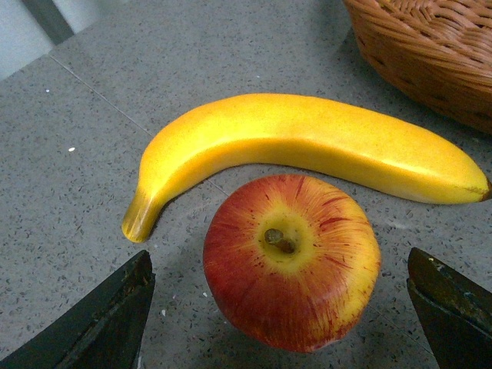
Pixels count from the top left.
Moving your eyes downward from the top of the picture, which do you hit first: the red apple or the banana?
The banana.
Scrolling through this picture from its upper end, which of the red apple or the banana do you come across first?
The banana.
